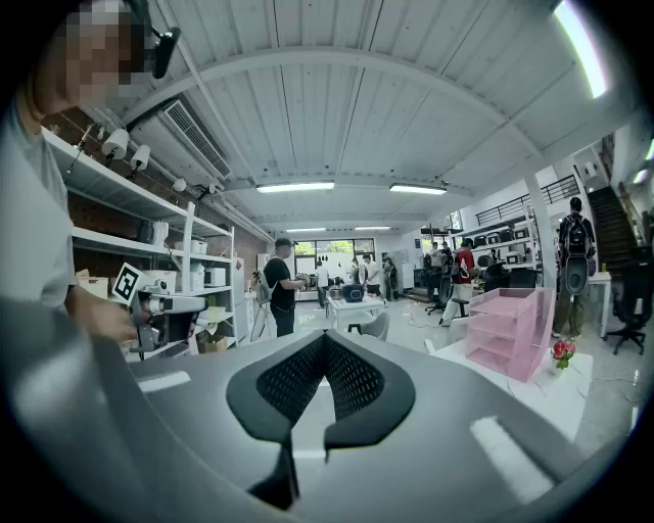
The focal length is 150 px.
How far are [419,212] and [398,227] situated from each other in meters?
0.861

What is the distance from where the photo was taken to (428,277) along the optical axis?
10.353 feet

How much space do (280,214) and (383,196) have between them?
281.2cm

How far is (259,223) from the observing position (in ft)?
14.001

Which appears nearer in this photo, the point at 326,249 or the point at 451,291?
the point at 451,291

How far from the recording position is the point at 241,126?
1.341 metres

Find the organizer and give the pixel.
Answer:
[506, 332]

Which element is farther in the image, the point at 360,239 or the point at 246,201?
the point at 360,239

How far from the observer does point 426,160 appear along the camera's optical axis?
6.782 feet

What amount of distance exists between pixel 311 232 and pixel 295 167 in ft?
9.215

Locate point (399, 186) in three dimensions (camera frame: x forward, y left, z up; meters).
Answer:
(2.303, -1.182, 1.134)

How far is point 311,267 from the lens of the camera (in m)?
4.966

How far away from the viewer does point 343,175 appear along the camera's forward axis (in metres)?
2.558

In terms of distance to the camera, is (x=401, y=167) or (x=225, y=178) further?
(x=401, y=167)

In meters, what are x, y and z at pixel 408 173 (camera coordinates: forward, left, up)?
(2.477, -1.492, 1.515)

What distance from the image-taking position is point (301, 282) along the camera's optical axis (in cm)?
168.7

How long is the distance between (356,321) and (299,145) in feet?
7.748

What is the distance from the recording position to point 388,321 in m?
1.197
